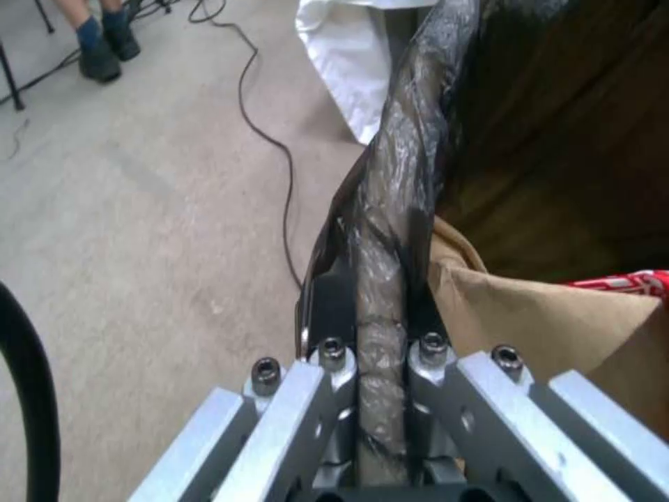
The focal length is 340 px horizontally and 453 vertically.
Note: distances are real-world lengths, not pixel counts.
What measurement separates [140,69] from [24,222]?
0.62 metres

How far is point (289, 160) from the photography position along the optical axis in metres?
0.89

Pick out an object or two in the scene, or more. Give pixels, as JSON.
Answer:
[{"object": "trash bin", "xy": [391, 209]}, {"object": "brown paper bag", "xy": [543, 328]}, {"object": "red-white paper cup", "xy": [627, 281]}]

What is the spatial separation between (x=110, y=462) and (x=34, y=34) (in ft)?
6.32

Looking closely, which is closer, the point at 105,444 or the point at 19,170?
the point at 105,444

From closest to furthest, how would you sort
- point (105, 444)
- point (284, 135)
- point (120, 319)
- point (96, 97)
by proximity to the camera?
1. point (105, 444)
2. point (120, 319)
3. point (284, 135)
4. point (96, 97)

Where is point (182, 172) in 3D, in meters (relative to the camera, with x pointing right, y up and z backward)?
(-0.416, 0.165, -0.934)

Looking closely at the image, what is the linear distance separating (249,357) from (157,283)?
0.28 metres

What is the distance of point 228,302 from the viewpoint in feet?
2.25

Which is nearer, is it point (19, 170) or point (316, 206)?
point (316, 206)

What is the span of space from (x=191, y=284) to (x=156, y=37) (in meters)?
1.15

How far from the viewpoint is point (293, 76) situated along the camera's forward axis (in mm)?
1116

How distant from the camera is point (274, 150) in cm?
92.6

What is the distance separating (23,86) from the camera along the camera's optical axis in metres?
1.38

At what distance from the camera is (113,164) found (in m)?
1.00

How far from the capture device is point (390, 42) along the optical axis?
2.812 feet

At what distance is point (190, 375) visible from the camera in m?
0.61

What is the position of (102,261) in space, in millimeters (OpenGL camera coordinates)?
(-547, -15, -799)
